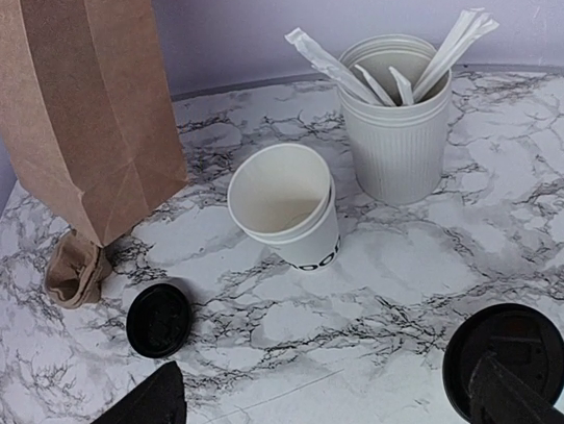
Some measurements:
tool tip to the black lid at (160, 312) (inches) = 14.1
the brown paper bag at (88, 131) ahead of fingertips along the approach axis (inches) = 6.9
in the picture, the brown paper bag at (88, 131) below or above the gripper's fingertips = above
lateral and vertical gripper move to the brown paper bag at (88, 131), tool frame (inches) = left 7.2, up 1.4
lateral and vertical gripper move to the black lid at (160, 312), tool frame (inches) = left 7.6, down 7.7
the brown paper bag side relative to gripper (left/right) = left
